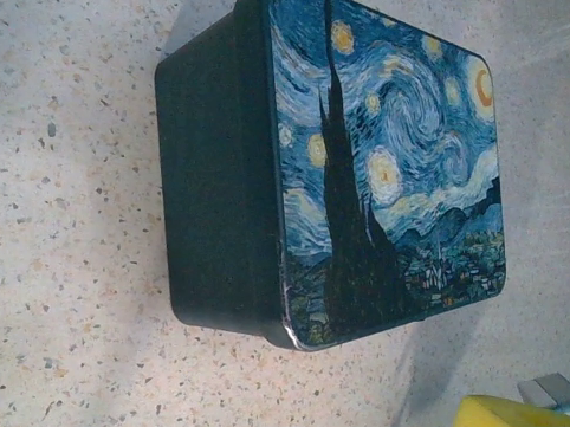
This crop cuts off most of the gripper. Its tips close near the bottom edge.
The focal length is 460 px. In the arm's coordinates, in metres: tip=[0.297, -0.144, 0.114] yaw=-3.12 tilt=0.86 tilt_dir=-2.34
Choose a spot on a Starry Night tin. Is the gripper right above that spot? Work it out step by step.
Starry Night tin: pixel (382, 166)
Going straight down, the gripper lands at: (50, 357)
Gap right in the image ≈ 0.103 m
Gap up in the image ≈ 0.075 m
Image right, in the arm's axes = (cos(yaw), sin(yaw)) = (cos(-3.12), sin(-3.12)) = (-1.000, -0.022)
Image up, in the arm's axes = (-sin(yaw), cos(yaw)) = (0.022, -1.000)
Move = gap right × image right + gap up × image up = 0.103 × (-1.000, -0.022) + 0.075 × (0.022, -1.000) = (-0.101, -0.077) m
Target = tip + move = (0.297, -0.144) + (-0.101, -0.077) = (0.196, -0.221) m
Length of the move = √((-0.101)² + (-0.077)²) = 0.127 m
Lined up (within 0.02 m)? 0.127 ≥ 0.02, so no
